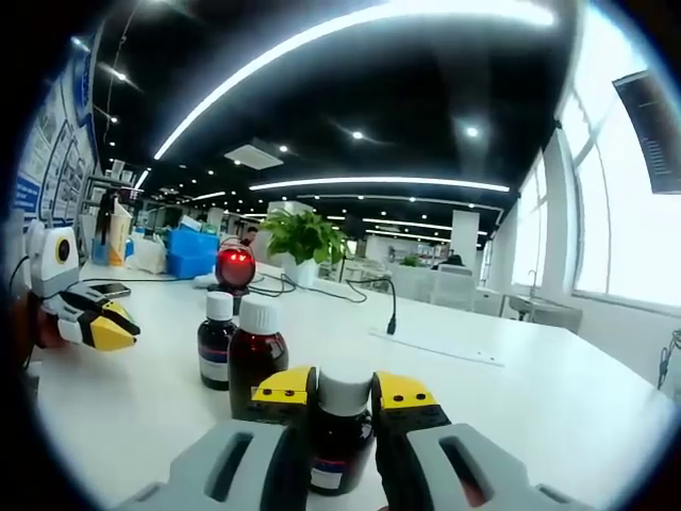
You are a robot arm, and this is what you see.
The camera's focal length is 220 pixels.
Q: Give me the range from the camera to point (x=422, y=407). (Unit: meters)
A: Depth: 0.068 meters.
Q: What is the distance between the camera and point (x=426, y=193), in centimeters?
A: The camera is 456.8 centimeters from point (x=426, y=193).
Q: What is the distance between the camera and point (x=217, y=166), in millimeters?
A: Point (x=217, y=166) sits about 4177 millimeters away.
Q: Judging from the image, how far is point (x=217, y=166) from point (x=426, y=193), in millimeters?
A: About 4791 millimeters apart.
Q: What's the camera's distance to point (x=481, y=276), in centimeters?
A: It's about 516.4 centimeters away.
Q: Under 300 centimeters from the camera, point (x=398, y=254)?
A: no
